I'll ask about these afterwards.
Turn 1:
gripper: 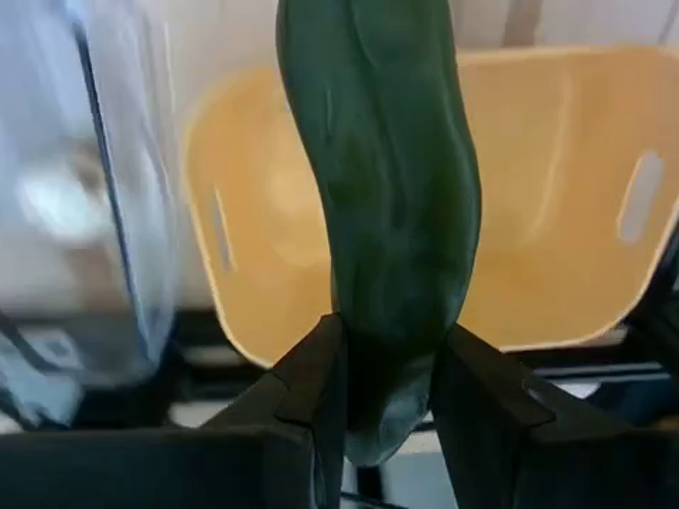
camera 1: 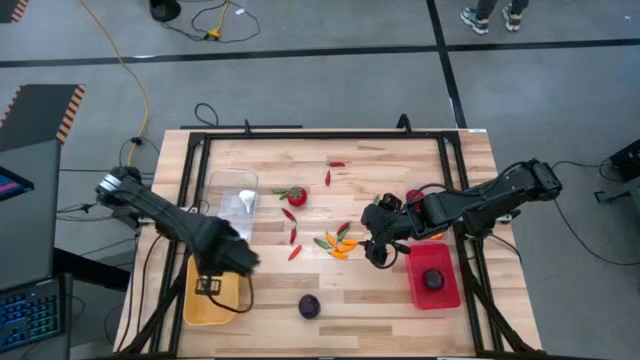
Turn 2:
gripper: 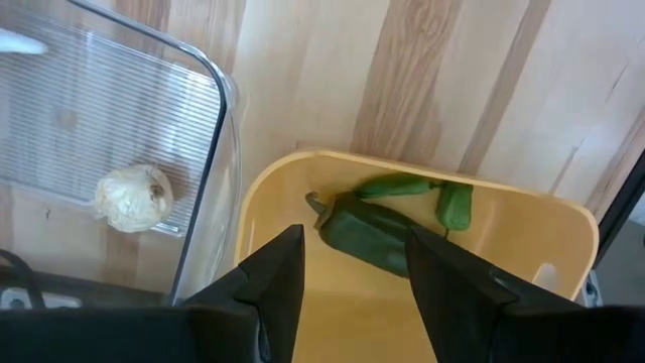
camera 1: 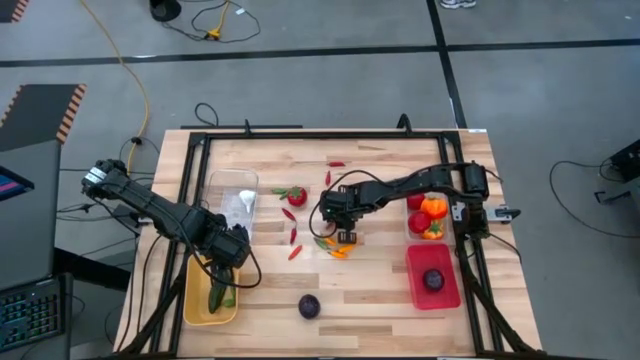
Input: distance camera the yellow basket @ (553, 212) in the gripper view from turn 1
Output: About 10.7 inches from the camera.
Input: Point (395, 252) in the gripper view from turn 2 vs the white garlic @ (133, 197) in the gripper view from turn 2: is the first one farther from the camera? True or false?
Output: True
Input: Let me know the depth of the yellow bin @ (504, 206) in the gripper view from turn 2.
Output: 9.8 inches or so.
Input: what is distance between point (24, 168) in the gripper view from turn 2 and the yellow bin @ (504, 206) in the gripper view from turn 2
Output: ~13.7 inches
